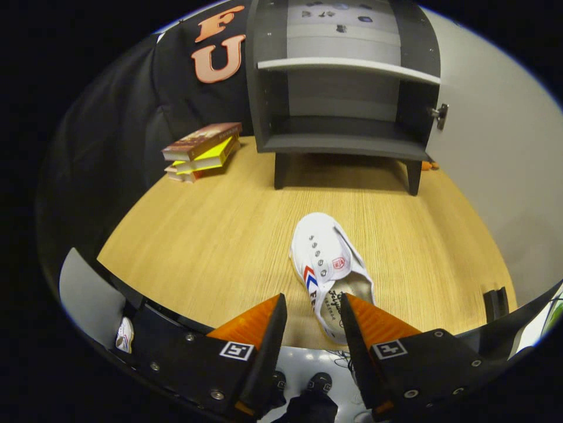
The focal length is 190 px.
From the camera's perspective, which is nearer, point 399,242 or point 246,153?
point 399,242

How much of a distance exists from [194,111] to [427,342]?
0.992 meters

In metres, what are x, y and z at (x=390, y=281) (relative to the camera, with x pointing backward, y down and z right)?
(-0.228, 0.116, 0.153)

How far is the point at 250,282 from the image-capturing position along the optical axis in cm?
26.5

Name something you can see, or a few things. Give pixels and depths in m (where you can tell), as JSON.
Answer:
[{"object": "white canvas shoe", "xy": [324, 249]}, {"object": "dark grey shoe cabinet", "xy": [345, 140], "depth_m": 0.342}, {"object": "wooden table", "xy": [198, 247], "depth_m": 0.333}, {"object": "light shelf", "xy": [345, 66]}, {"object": "small black block", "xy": [496, 302]}]

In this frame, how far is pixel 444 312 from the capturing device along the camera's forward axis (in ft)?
0.528

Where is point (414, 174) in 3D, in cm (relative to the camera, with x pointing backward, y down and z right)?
(-33.9, -9.9, 28.6)

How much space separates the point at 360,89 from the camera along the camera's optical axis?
426 millimetres

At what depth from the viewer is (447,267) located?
21.6cm

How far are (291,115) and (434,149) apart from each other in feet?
1.448

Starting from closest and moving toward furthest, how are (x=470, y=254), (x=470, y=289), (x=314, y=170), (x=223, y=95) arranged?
1. (x=470, y=289)
2. (x=470, y=254)
3. (x=314, y=170)
4. (x=223, y=95)

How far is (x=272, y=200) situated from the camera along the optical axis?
40.2 cm

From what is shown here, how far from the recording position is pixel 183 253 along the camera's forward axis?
0.326m

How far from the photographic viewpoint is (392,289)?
217 mm

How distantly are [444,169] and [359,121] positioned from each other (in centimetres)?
31.9

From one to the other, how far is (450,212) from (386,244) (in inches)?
8.25

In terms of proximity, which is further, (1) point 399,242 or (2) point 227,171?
(2) point 227,171

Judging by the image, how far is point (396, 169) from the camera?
453 mm
